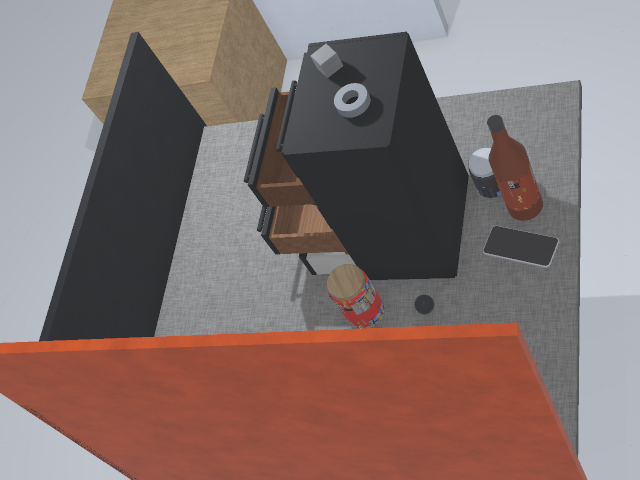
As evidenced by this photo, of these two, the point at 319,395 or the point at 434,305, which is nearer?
the point at 319,395

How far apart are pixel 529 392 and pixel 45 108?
10.998 ft

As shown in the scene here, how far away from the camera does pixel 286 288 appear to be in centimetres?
231.6

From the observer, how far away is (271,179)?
6.784 feet

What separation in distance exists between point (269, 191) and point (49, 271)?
7.015 ft

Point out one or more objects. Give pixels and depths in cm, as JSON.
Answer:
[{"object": "block", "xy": [326, 60], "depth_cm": 190.9}, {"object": "bottle", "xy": [513, 173], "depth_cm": 204.5}]

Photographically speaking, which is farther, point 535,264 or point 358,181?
point 535,264

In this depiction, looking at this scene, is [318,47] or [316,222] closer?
[318,47]

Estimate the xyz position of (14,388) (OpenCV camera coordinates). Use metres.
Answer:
(-0.555, 0.270, 1.869)

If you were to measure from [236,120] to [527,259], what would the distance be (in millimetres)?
1708

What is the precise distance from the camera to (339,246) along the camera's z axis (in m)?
2.168

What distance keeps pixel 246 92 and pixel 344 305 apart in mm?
1759

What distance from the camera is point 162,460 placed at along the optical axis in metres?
2.127

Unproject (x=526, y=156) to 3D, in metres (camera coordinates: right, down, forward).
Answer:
(0.411, -0.166, 2.046)

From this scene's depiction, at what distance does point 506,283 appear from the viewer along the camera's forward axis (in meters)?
2.122

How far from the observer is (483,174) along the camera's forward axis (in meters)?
2.172

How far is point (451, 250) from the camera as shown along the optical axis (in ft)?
7.029

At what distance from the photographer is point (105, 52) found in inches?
145.67
